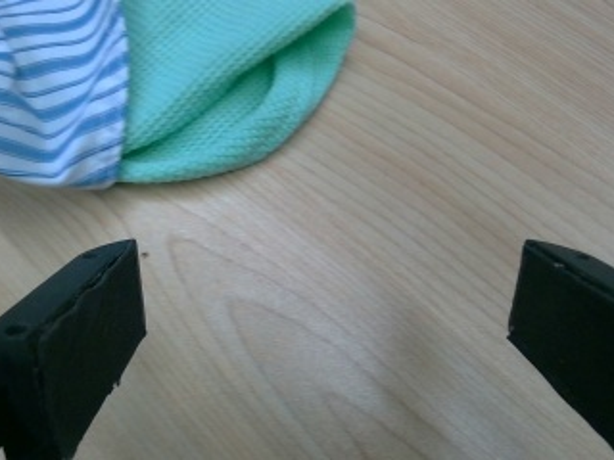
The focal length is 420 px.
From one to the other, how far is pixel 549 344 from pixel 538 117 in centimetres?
11.5

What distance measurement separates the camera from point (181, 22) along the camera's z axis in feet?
0.504

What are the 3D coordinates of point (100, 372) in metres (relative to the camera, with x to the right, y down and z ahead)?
(-0.037, 0.026, 0.072)

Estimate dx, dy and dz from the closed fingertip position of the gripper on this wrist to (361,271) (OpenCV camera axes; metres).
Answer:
(0.013, 0.005, 0.021)

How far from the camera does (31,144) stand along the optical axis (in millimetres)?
119

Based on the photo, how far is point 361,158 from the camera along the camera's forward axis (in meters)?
0.151

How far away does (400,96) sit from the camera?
16.4 centimetres

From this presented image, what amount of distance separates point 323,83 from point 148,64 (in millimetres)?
63

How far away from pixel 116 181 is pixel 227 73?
0.053 meters

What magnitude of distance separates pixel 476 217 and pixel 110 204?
12.4 centimetres

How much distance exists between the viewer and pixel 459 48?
0.177 m

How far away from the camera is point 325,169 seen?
0.148 meters

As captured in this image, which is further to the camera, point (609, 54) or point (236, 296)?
point (609, 54)

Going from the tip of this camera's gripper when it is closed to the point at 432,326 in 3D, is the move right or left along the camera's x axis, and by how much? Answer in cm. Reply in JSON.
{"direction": "right", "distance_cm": 3.4}

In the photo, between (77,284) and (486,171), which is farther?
(486,171)

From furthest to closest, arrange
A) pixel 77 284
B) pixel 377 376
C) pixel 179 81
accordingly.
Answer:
1. pixel 179 81
2. pixel 377 376
3. pixel 77 284

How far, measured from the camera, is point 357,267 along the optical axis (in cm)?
13.4

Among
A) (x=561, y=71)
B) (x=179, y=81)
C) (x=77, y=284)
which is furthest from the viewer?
(x=561, y=71)

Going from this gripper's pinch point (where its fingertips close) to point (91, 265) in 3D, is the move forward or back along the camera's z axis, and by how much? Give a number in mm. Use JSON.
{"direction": "back", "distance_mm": 36}

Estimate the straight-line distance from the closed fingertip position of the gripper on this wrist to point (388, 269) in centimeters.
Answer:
3.2

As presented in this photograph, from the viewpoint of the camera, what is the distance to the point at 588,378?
0.243ft

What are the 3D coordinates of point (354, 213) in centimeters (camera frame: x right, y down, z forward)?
(1.6, -0.5, 14.2)

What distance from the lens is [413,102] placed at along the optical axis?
16.4 centimetres

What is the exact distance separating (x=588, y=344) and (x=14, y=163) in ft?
0.471

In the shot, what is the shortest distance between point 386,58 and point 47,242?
14.3cm

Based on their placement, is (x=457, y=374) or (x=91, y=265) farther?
(x=457, y=374)

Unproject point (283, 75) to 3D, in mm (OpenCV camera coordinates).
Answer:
(-9, -55, 149)
